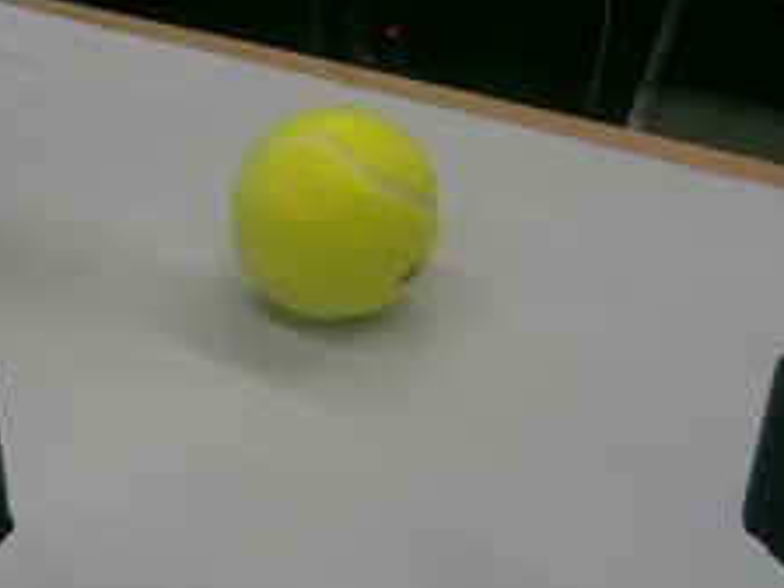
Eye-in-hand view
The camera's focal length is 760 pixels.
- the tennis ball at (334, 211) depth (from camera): 21.4 cm
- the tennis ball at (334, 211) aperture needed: 6.0 cm
